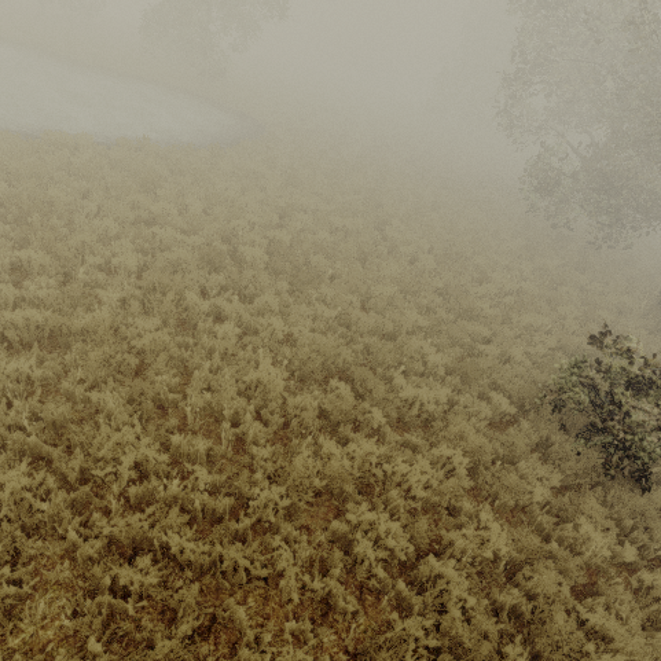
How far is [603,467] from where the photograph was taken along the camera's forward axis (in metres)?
8.16

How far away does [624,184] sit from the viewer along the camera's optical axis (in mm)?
20851

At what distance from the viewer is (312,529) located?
5537 millimetres

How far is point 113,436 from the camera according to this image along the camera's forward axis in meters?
5.00

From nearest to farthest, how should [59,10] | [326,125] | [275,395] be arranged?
[275,395] < [326,125] < [59,10]

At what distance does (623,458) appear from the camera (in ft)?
25.7

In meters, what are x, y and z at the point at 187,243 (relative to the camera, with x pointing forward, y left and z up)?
(10.39, 3.45, 2.05)

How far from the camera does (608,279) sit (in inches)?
770

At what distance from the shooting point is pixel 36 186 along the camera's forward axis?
35.2ft

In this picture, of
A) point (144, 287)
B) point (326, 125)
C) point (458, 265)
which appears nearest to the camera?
point (144, 287)

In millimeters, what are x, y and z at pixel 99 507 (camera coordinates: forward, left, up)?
(4800, 2711, -2084)

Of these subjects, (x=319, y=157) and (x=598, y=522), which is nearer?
(x=598, y=522)

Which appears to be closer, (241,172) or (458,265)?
(458,265)

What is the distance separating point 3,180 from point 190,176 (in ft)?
17.1

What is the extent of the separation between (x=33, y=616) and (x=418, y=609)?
400 cm

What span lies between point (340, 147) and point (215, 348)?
20214 millimetres

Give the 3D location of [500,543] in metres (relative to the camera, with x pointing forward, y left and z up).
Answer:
(5.67, -2.15, -2.73)

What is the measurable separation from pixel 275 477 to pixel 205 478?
3.00ft

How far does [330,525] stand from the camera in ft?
17.7

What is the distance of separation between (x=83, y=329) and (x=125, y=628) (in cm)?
447
